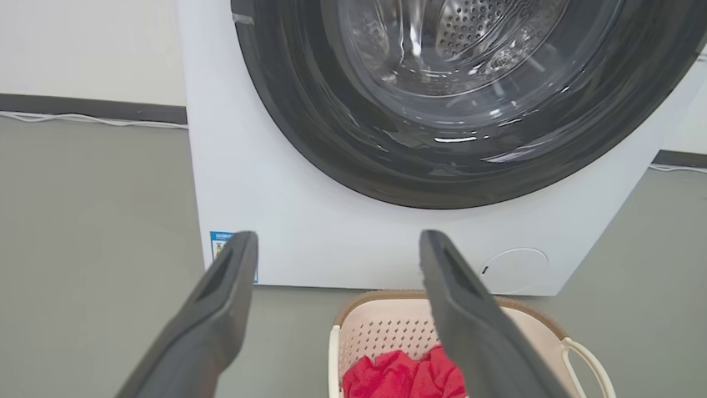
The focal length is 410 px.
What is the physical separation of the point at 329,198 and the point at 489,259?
0.918 ft

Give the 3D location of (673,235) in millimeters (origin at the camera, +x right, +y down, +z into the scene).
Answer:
(733, 84, 938)

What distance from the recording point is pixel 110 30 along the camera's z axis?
3.174 feet

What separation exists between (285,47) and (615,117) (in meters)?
0.384

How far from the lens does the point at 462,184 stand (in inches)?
20.39

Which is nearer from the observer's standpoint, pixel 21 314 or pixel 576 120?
pixel 576 120

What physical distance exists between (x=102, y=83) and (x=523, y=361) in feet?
4.128

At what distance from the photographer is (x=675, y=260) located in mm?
871

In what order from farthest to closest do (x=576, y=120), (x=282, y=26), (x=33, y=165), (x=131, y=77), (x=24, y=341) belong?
(x=131, y=77) → (x=33, y=165) → (x=24, y=341) → (x=576, y=120) → (x=282, y=26)

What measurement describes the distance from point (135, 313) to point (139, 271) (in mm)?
86

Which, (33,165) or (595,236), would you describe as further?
(33,165)

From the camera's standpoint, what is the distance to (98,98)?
108.1 cm

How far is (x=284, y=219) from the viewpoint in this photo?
569mm

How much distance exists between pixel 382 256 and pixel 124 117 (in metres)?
0.873

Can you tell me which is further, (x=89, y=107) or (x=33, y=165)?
(x=89, y=107)

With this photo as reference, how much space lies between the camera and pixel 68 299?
2.044ft

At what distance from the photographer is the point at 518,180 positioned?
52.0 cm

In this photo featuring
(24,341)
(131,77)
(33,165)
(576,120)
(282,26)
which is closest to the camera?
(282,26)

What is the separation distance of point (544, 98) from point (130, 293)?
0.664 meters

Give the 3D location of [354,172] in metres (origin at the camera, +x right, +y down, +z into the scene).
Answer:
(0.000, -0.033, 0.497)

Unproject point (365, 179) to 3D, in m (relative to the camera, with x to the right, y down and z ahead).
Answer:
(0.014, -0.024, 0.504)

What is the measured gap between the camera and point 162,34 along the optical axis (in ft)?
3.210

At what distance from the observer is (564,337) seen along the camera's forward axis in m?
0.503
